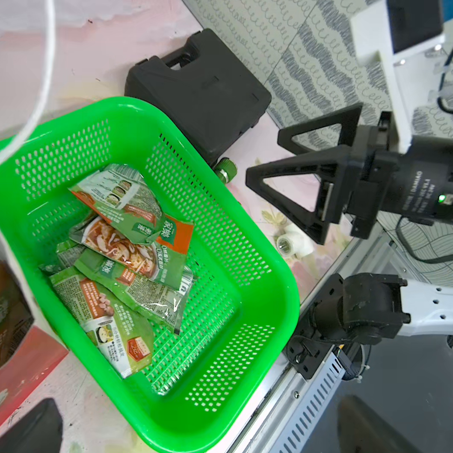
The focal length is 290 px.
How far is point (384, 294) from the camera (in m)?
0.391
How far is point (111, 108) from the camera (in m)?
0.385
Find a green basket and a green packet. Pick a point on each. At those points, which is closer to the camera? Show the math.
Green basket: pixel (183, 400), depth ≈ 37.1 cm
Green packet: pixel (117, 330), depth ≈ 31.5 cm
Depths: 31.5 < 37.1
Closer: green packet
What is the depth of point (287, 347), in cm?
46.1
